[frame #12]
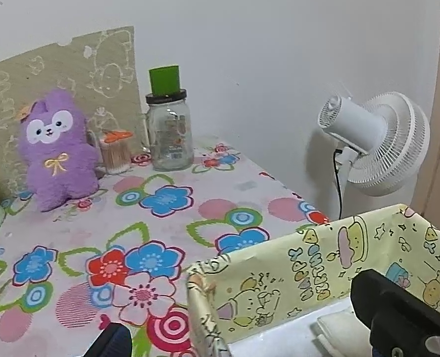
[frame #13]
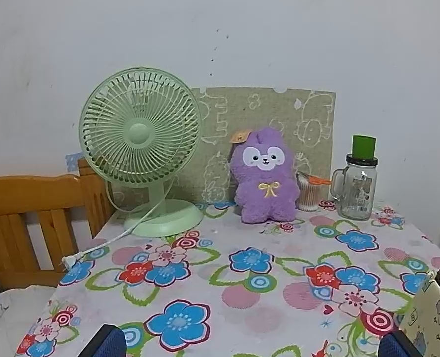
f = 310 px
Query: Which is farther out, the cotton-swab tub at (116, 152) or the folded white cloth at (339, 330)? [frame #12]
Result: cotton-swab tub
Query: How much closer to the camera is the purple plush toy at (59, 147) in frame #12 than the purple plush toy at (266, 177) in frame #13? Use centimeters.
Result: 16.0
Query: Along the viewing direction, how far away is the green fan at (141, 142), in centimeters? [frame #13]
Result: 49.7
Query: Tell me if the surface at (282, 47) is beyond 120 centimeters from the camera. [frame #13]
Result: no
